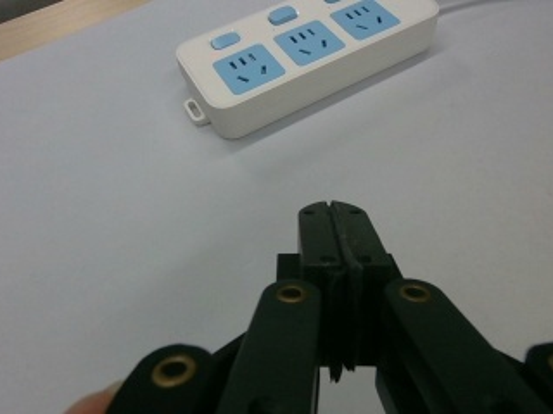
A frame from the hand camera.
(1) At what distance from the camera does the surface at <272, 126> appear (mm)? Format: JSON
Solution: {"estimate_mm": 240}
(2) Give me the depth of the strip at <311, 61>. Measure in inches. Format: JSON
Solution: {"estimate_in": 8.7}
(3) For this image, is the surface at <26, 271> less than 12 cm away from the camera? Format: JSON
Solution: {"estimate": false}
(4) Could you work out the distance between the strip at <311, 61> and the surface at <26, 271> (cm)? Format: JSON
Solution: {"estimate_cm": 19.5}
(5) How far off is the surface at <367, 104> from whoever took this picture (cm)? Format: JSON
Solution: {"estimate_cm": 24.2}
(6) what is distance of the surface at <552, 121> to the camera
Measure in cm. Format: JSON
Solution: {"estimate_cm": 22.4}
